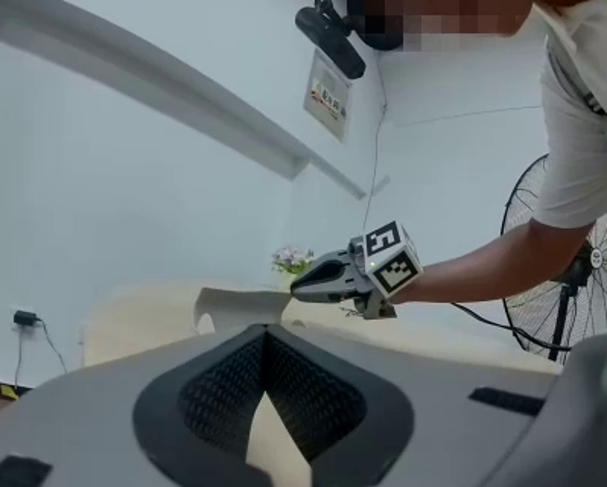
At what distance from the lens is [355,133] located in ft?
5.14

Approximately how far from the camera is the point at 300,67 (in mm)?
1093

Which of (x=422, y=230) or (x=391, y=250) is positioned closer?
(x=391, y=250)

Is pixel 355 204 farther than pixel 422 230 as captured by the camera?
Yes

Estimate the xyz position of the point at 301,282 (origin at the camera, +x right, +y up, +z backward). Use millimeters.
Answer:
(-2, -65, -387)

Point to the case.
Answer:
[238,309]

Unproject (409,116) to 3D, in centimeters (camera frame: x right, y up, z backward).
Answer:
(91.2, 100.5, -167.7)

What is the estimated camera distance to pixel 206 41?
66.5cm

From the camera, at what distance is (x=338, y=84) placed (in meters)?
1.42

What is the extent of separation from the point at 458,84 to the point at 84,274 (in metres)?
2.60

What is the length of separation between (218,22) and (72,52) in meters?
0.63

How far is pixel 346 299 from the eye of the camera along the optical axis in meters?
0.35

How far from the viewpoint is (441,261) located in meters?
1.41

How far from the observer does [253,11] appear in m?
0.80

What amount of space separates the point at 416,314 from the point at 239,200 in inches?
49.50

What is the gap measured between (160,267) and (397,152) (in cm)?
178.3

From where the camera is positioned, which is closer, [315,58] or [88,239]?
[88,239]

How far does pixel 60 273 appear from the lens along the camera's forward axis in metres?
0.54
